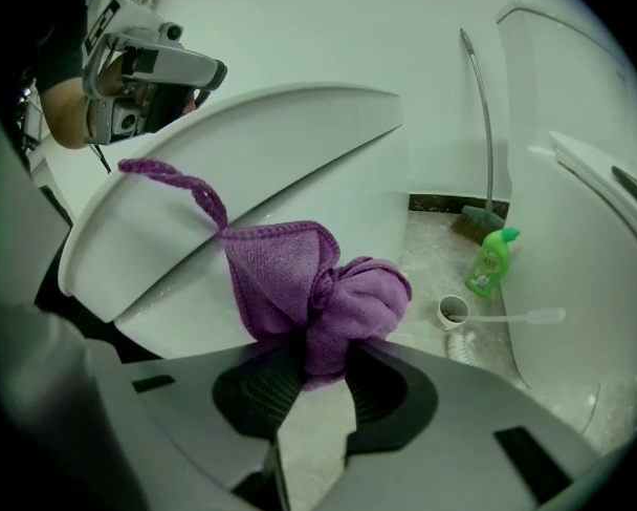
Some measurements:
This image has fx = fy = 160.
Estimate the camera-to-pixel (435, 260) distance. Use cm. Pixel (435, 260) lies at roughly 49.2 cm from the camera.
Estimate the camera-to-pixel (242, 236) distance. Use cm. Pixel (242, 236) lies at roughly 7.5 cm from the camera.
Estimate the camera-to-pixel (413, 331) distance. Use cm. Pixel (413, 331) lies at roughly 36.8 cm from the camera.
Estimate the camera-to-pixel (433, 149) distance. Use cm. Pixel (433, 149) lies at roughly 50.0 cm from the camera.
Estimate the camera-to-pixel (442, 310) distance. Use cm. Pixel (442, 310) lies at roughly 33.9 cm from the camera.
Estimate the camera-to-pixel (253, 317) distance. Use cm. Pixel (253, 317) lies at roughly 9.1 cm from the camera.
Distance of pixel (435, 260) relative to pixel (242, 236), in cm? In the real scene, pixel (242, 236) and pixel (435, 260) are separated by 62.1 cm, point to point.
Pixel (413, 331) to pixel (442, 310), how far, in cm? The distance of pixel (413, 331) from pixel (442, 310) is about 9.8 cm.
